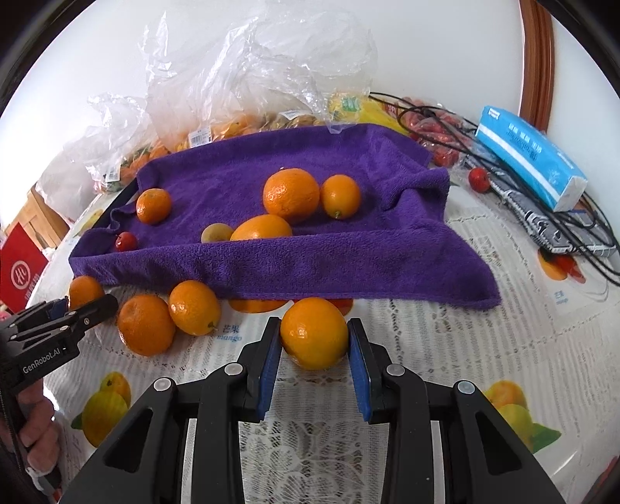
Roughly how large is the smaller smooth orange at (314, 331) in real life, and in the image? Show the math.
Physical span ~ 3.4 cm
Edge pixels: (314, 297), (314, 370)
Span in the image = 370 - 297 = 73 px
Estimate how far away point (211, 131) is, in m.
0.312
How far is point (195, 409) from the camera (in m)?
0.062
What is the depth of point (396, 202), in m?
0.162
